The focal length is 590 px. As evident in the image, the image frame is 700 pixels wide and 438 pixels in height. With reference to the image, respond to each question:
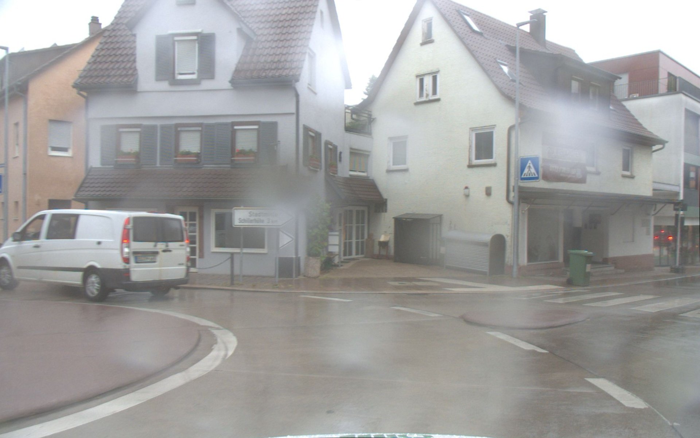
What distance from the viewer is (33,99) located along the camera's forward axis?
79.0 ft

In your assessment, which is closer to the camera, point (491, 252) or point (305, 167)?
point (305, 167)

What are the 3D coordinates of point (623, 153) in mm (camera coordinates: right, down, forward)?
(11697, -2559, 25718)

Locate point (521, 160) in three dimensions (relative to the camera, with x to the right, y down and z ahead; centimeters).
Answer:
(554, -176, 1961)

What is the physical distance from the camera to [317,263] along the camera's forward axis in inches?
701

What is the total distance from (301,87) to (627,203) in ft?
52.9

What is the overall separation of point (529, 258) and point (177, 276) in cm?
1241

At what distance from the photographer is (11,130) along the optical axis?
28.6 metres

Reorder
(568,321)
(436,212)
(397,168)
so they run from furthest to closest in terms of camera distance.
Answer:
1. (397,168)
2. (436,212)
3. (568,321)

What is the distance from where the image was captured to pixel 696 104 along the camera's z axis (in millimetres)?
33814

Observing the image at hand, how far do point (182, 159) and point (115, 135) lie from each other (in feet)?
8.53

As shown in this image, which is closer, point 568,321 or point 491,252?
point 568,321

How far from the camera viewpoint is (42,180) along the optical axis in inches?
955

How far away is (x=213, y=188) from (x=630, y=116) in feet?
69.8

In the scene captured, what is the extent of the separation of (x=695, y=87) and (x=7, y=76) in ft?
123

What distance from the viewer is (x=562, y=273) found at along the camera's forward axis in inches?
865

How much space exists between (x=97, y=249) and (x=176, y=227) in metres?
1.78

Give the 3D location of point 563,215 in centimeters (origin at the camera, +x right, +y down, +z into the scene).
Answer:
(884, 1, 2504)

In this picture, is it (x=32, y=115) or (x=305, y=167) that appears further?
(x=32, y=115)

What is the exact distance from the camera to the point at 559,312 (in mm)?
10985

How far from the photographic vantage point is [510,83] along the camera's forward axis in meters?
21.3

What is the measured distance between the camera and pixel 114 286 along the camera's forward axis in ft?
39.2

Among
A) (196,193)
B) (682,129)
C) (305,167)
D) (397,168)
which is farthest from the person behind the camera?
(682,129)
